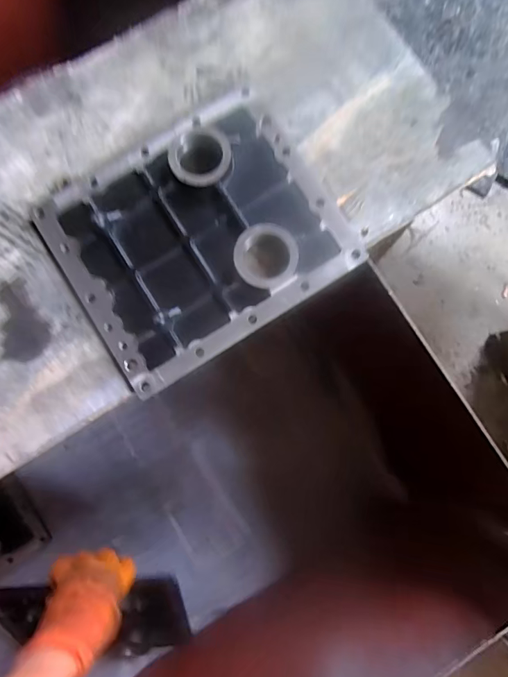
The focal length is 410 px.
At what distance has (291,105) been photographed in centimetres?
41.8

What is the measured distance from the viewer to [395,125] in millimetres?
415

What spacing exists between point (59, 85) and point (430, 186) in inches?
15.23

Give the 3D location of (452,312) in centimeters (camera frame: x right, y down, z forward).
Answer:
(54.3, -7.1, 113.5)

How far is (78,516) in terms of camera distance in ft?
2.131

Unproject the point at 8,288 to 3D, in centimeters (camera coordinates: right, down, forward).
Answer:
(-23.1, -4.7, 39.0)

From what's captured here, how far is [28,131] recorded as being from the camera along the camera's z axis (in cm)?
41.6

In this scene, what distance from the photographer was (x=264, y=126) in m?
0.401

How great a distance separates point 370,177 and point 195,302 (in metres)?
0.212

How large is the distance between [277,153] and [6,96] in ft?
0.921

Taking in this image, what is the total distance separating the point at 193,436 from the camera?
68.4 centimetres

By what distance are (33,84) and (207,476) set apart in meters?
0.575

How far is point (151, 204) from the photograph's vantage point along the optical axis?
392mm

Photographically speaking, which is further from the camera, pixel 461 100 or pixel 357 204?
pixel 461 100

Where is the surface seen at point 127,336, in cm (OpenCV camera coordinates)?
(-11.6, -0.2, 38.1)

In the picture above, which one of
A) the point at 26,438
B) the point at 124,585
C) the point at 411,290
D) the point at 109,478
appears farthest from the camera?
the point at 411,290

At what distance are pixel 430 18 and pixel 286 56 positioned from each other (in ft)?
1.722

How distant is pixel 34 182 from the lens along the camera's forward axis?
40.6cm

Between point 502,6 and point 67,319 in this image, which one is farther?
point 502,6

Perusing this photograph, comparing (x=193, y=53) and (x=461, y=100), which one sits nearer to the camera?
(x=193, y=53)

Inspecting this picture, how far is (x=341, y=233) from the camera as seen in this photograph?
0.393m

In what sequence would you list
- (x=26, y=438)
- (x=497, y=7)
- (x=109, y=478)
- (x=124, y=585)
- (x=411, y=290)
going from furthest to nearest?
(x=411, y=290), (x=497, y=7), (x=109, y=478), (x=124, y=585), (x=26, y=438)

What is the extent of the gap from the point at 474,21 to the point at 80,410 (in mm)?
934
